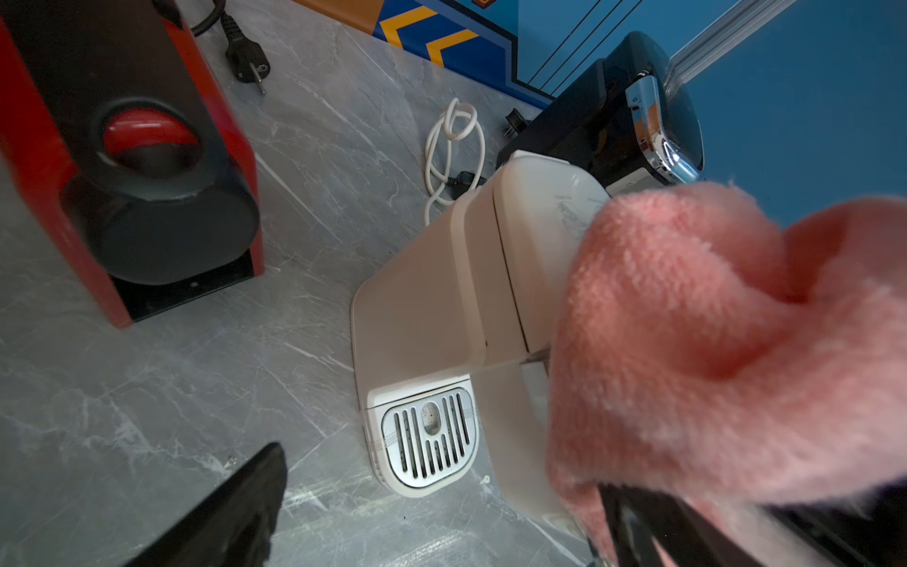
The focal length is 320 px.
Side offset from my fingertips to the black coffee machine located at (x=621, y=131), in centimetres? right by 19.9 cm
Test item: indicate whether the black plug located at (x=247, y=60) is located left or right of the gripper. left
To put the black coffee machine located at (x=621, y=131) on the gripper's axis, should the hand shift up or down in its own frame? up
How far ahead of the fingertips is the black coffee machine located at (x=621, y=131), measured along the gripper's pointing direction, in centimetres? 32.2 cm
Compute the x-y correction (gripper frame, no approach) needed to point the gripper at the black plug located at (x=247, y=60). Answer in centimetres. left by 20.1 cm, up by 12.8 cm
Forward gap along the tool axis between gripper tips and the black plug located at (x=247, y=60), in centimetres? 32.2 cm
